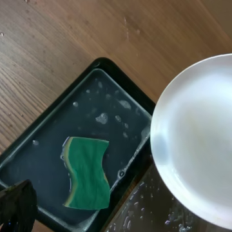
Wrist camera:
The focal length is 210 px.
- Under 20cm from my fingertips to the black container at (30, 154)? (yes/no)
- no
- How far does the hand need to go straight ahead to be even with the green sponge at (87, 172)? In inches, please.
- Roughly 8.0in ahead of the tips.
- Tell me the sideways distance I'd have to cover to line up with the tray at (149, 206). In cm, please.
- Maybe 2.0cm to the right.
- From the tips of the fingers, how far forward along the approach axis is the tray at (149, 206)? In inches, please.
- 8.7in along the approach axis.
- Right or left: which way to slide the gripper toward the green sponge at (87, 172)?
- Left, no doubt.
